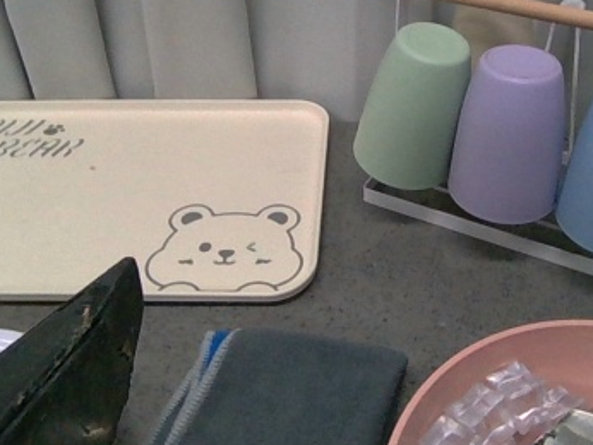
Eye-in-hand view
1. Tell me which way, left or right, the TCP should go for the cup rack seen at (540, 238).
right
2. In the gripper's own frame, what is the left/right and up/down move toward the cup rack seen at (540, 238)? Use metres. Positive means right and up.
0.132, -0.262
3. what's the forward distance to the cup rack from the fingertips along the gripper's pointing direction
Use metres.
0.324
